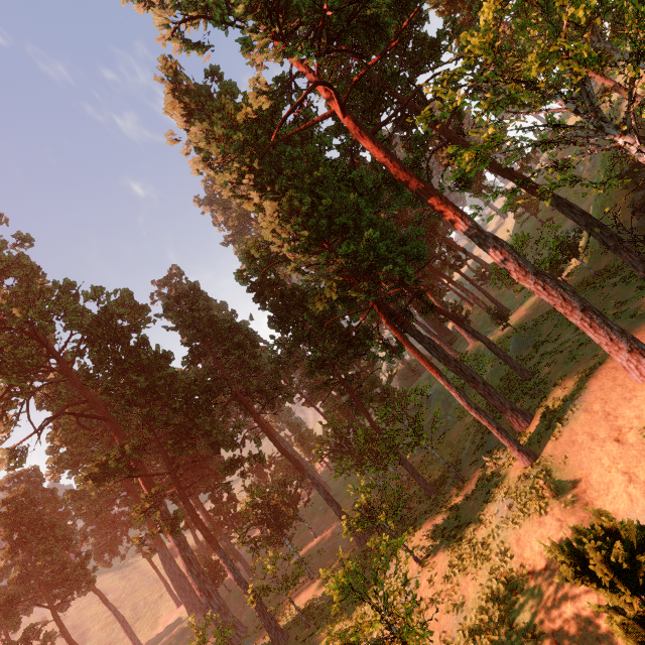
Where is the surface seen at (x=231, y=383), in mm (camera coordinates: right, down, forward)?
(-9068, 6062, 32062)

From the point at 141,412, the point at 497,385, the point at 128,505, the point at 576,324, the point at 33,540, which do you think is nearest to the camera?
the point at 576,324

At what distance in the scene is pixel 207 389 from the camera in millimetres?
28125

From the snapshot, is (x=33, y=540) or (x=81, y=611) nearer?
(x=33, y=540)

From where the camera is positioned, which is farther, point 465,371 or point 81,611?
point 81,611

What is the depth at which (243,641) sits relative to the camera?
26625 mm

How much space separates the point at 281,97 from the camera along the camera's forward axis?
2077 cm

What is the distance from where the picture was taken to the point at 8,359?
28781 millimetres

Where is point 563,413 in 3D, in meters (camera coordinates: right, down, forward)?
(12.61, 4.76, 16.84)

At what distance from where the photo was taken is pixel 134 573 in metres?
67.0

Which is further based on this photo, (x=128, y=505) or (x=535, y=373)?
(x=128, y=505)

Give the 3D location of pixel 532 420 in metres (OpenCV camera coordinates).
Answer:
(12.45, 5.82, 19.11)

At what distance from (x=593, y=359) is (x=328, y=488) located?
36.0 meters

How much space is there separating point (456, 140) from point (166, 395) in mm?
30280

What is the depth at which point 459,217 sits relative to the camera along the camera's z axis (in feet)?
53.1

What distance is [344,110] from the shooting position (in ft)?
58.9

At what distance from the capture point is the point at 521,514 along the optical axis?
1431 cm

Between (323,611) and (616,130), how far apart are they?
106 feet

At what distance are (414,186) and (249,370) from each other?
880 inches

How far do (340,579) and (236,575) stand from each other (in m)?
15.9

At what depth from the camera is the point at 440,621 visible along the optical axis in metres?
13.7

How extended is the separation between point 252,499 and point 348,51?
35.8 meters

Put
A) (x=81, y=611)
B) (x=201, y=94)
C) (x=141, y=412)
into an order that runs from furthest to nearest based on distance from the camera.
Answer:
1. (x=81, y=611)
2. (x=141, y=412)
3. (x=201, y=94)
